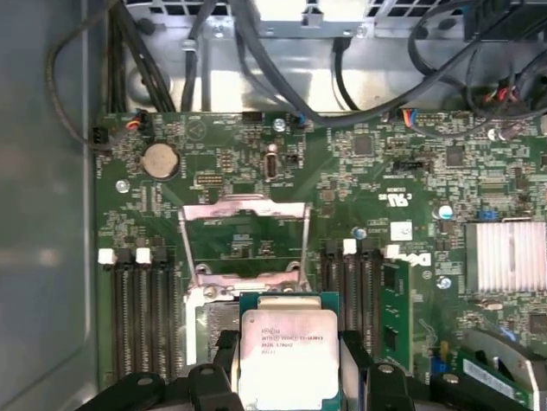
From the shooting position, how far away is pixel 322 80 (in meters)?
0.23

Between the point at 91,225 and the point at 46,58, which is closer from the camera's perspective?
the point at 46,58

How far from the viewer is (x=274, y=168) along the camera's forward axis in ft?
0.65

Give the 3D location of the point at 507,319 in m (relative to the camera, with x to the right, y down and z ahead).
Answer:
(0.147, 0.072, 0.213)

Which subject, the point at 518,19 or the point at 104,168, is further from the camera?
the point at 104,168

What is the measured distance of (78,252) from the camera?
186 mm

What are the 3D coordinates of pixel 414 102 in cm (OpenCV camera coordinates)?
(9.3, -6.8, 22.5)

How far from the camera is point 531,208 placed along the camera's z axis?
215 millimetres

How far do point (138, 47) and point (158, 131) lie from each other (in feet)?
0.18

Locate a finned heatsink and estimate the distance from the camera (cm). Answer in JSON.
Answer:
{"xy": [507, 256], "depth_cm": 20.3}

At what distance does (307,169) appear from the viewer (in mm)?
210

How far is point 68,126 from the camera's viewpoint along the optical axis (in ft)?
0.56

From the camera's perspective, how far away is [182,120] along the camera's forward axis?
0.21 m

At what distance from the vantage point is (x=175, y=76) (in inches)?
8.78

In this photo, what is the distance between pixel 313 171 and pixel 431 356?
135 millimetres

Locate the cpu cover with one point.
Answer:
[248, 208]

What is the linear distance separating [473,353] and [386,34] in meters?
0.20

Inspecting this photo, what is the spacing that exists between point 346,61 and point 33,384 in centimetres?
24.4

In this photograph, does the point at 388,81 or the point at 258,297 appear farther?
the point at 388,81
